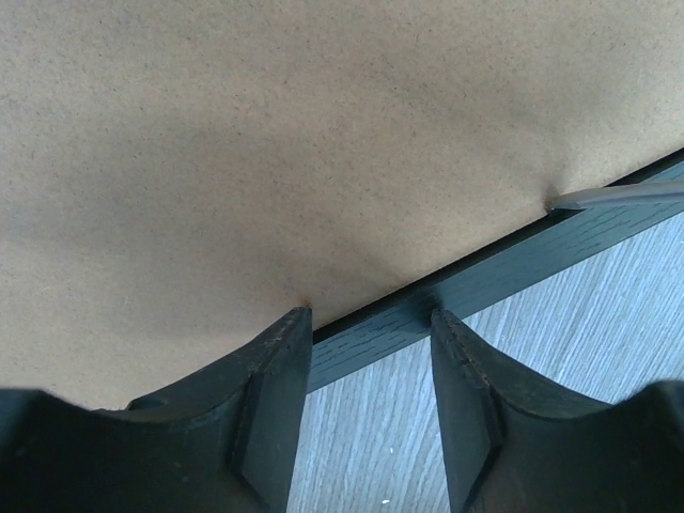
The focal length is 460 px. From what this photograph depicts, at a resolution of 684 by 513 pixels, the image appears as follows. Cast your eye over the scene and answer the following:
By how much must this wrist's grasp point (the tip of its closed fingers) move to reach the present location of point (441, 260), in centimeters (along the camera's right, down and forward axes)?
(2.5, -1.8, 0.2)

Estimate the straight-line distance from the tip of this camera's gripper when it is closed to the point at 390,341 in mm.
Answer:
18

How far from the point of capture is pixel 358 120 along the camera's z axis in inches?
4.97

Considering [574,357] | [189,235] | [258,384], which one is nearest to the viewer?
[258,384]

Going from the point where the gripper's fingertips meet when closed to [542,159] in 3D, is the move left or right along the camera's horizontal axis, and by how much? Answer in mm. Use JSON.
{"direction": "right", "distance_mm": 53}

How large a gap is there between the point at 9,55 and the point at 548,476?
0.14m

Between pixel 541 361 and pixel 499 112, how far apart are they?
11.5 centimetres

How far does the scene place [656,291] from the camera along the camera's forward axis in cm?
18.0

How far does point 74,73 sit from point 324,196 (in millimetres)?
68

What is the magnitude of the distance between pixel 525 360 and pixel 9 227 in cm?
18.6

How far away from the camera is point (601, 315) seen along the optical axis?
18.4 cm

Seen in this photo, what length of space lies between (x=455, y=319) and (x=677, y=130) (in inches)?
3.67

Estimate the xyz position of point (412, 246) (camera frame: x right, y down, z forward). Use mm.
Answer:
(23, -3, 147)

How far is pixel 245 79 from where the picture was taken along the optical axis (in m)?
0.12

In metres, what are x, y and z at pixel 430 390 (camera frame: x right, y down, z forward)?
(0.038, 0.057, 0.194)

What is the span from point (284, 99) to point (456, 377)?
3.21 inches

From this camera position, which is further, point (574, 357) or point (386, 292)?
point (574, 357)

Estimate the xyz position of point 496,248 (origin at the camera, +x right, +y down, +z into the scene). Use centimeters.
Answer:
(5.1, -0.3, 14.8)

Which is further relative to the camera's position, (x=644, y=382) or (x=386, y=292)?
(x=644, y=382)

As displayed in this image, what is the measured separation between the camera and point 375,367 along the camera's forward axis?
185 millimetres

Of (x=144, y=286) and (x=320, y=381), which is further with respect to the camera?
(x=320, y=381)

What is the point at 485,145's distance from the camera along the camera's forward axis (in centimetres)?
13.3

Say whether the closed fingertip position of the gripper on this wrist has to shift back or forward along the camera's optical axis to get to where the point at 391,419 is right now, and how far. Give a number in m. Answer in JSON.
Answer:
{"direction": "forward", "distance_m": 0.050}

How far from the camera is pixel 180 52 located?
0.376ft

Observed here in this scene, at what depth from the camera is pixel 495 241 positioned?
0.15m

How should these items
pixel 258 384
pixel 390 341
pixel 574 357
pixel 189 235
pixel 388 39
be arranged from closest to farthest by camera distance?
1. pixel 258 384
2. pixel 388 39
3. pixel 189 235
4. pixel 390 341
5. pixel 574 357

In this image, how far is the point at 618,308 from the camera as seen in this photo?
182mm
